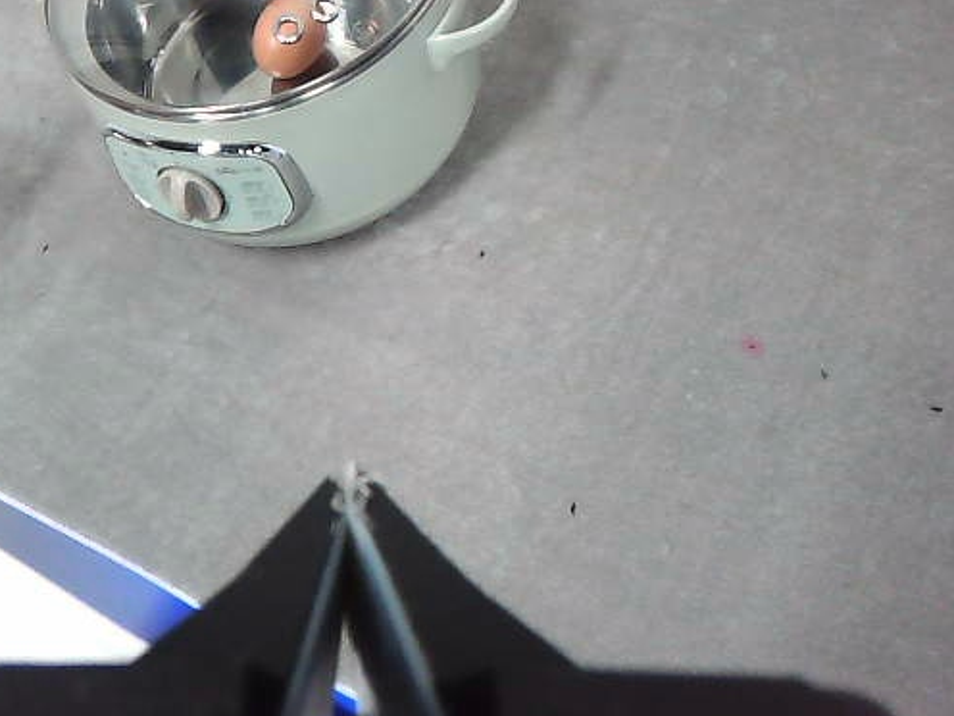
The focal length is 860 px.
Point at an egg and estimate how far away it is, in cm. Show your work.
Pixel: (289, 39)
Edge pixels: (272, 1), (303, 72)
Apparent span = sqrt((303 - 272)^2 + (72 - 1)^2) = 77 px
Actual span ≈ 4.6 cm
Depth = focal length * actual span / apparent span = 860 * 4.6 / 77 = 51.4 cm
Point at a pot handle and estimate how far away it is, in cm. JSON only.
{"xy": [447, 45], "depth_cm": 45.2}
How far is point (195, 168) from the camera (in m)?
0.456
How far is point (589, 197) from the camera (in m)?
0.528
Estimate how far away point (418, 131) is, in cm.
48.7
